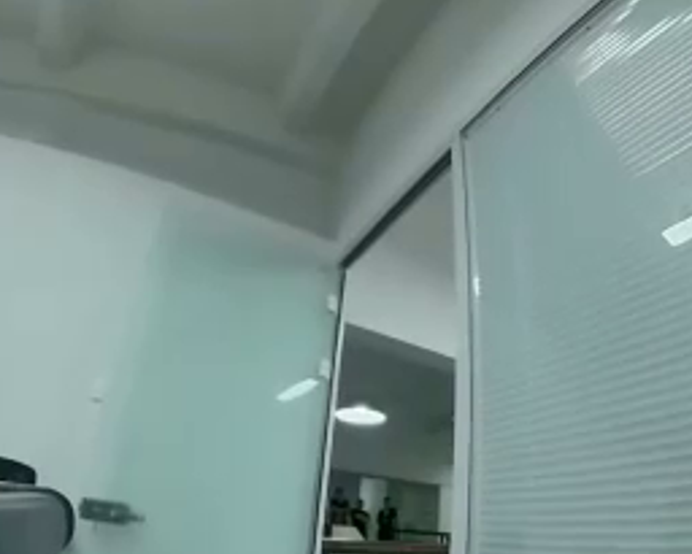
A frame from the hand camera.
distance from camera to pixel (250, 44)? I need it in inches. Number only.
93.7
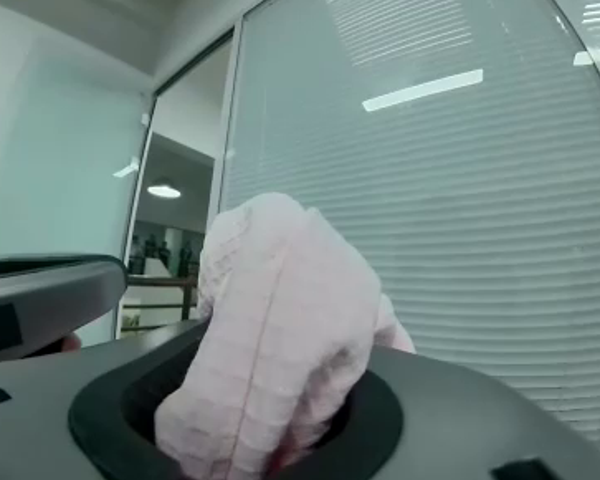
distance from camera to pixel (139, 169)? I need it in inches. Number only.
54.9
